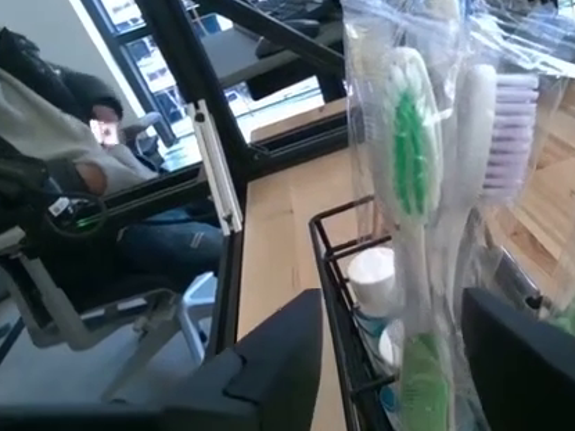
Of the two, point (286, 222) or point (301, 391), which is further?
point (286, 222)

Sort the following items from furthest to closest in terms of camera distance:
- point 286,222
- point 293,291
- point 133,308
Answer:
point 133,308 > point 286,222 > point 293,291

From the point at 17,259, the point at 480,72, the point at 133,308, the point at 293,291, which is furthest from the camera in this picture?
the point at 133,308

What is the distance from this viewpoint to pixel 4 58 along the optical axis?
4.137ft

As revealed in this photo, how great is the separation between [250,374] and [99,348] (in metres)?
1.966

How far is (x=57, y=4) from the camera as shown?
2797 mm

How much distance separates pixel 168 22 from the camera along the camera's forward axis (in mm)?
463

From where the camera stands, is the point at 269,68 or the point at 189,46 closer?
the point at 189,46

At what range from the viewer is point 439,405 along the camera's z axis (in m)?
0.110

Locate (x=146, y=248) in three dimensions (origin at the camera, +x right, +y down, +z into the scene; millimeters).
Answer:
(-335, 81, 1143)

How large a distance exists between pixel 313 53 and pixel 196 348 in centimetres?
120.7

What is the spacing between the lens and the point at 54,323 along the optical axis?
1224 mm

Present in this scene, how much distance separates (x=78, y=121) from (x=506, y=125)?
4.566ft

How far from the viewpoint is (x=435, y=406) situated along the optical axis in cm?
11.0

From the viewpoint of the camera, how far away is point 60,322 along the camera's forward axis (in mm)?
1197

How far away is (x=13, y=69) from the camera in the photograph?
126.8cm

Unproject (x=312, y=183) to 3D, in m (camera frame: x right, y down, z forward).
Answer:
(0.029, -0.035, 0.490)

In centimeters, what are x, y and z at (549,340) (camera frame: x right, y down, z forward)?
(4.4, 2.1, 6.9)

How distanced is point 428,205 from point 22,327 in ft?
8.176

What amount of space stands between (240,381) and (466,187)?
6.0 centimetres

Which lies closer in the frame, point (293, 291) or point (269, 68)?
point (293, 291)

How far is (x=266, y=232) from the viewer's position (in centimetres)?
44.3

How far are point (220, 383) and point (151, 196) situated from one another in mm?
543
